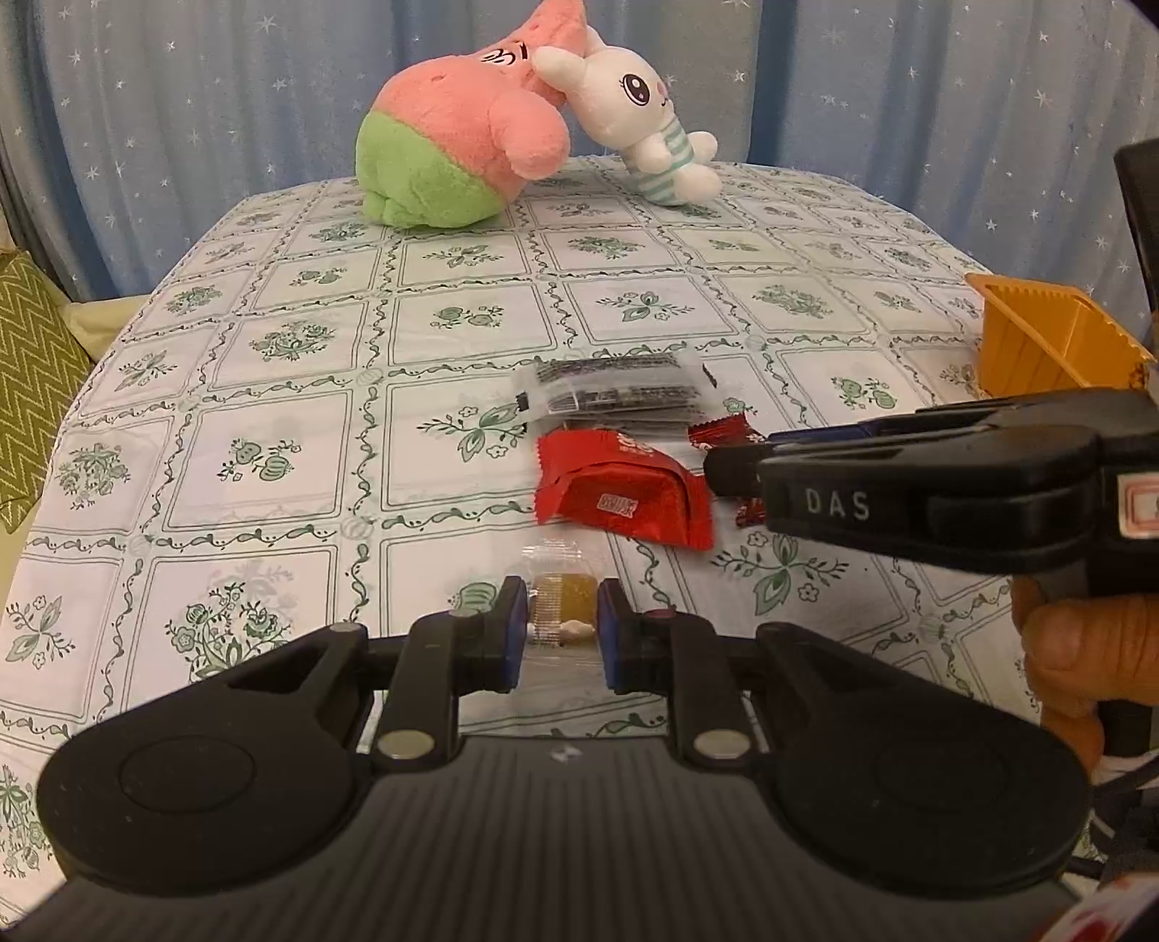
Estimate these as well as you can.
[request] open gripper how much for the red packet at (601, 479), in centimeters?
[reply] Around 3.3 centimeters, I'd say.
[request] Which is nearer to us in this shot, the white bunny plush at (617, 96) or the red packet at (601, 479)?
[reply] The red packet, I think.
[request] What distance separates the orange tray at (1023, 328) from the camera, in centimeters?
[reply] 21.0 centimeters.
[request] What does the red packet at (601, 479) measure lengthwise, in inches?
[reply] Maybe 2.4 inches.
